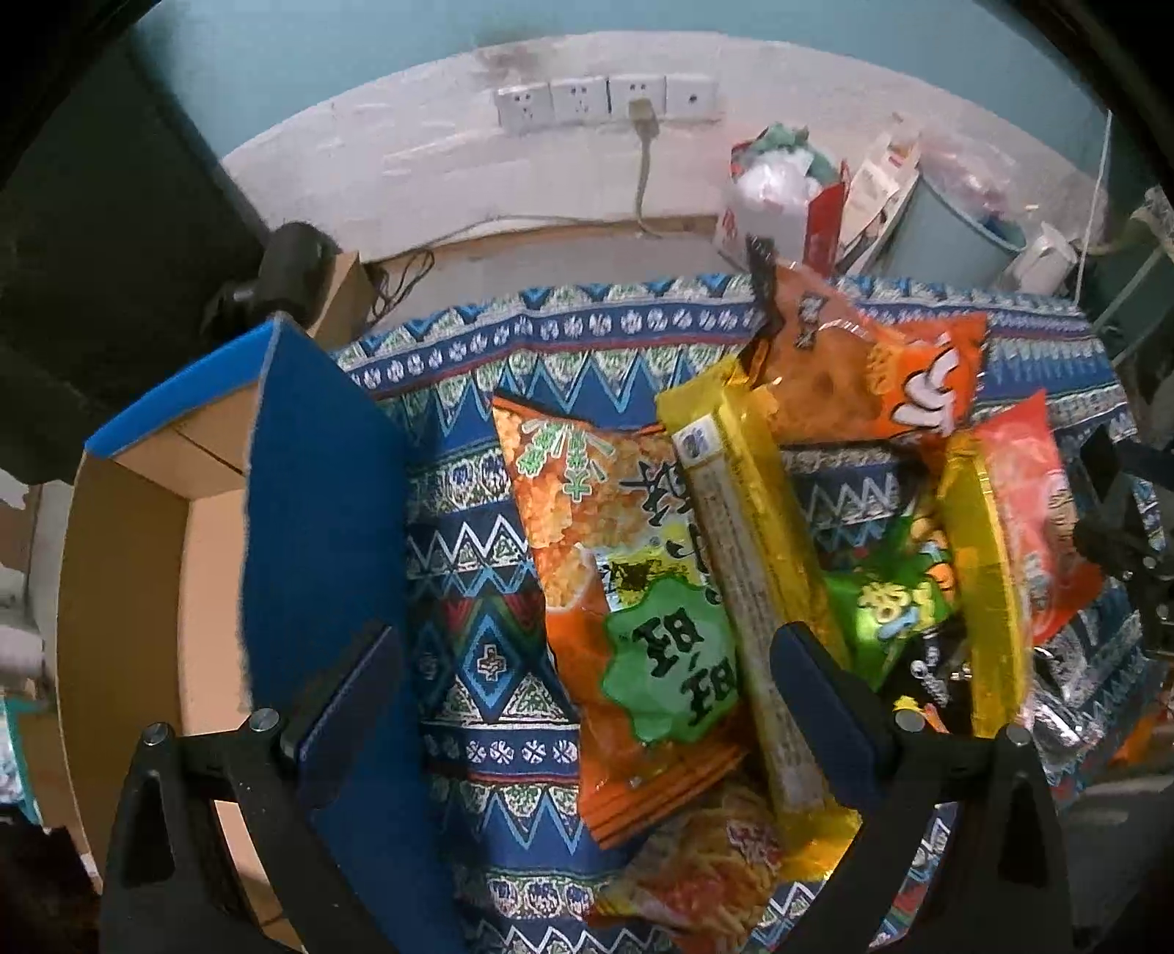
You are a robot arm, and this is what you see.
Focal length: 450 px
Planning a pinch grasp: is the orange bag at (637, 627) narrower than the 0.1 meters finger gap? yes
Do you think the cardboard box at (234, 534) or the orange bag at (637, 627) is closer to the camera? The orange bag is nearer.
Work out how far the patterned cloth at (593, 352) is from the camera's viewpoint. 0.23 meters from the camera.
